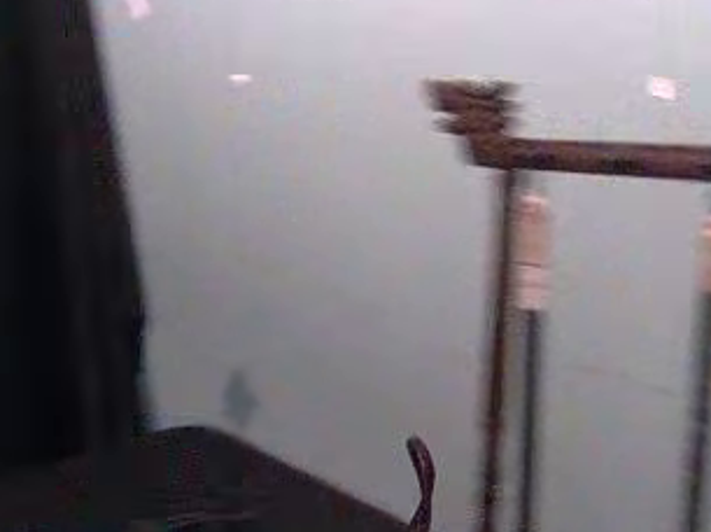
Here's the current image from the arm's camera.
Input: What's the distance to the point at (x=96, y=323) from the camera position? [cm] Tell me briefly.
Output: Approximately 107.2 centimeters.
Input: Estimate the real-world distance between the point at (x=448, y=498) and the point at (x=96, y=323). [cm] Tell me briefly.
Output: approx 52.2 centimeters
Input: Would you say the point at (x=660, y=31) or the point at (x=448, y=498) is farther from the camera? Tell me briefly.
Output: The point at (x=448, y=498).
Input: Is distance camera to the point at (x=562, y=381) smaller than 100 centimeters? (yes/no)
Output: Yes.
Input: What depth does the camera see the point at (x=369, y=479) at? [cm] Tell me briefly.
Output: Approximately 81.3 centimeters.
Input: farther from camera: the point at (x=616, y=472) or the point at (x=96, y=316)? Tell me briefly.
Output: the point at (x=96, y=316)
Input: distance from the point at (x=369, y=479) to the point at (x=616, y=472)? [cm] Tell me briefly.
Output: Just about 27.2 centimeters.
